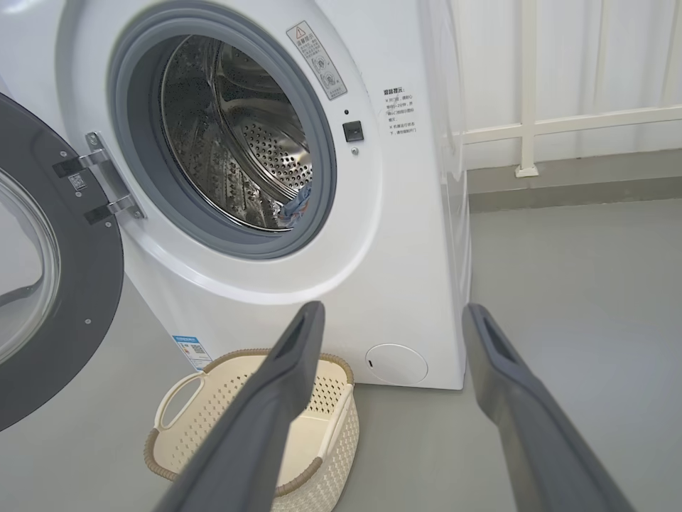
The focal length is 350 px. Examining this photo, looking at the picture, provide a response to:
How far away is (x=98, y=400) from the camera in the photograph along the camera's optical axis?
80.3cm

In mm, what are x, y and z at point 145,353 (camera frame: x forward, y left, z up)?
(915, 481, -240)

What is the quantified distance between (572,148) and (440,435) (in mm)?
1011

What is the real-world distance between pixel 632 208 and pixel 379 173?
93.7 centimetres

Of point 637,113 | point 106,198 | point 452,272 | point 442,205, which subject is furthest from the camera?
point 637,113

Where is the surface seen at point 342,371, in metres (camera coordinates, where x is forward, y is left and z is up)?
(0.527, -0.003, -0.173)

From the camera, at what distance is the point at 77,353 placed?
1.692ft

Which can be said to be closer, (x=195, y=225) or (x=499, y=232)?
(x=195, y=225)

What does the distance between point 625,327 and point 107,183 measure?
881 mm

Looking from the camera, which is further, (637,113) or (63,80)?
(637,113)

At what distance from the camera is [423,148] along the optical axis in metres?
0.359

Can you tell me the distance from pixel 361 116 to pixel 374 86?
41mm

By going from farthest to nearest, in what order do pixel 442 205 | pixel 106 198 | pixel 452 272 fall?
pixel 106 198, pixel 452 272, pixel 442 205

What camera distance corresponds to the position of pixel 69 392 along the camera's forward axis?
0.855 meters

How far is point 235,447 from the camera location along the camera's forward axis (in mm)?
60

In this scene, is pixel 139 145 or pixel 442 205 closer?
pixel 442 205

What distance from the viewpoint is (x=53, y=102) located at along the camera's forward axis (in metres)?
0.488

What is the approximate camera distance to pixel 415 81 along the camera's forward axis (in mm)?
329

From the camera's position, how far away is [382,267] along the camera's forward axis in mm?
460

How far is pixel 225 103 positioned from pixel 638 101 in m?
1.098

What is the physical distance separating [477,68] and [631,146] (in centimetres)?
55.7

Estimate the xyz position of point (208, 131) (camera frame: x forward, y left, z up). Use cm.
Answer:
(71.4, 25.8, 24.5)

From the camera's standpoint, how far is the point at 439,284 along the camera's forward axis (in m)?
0.444
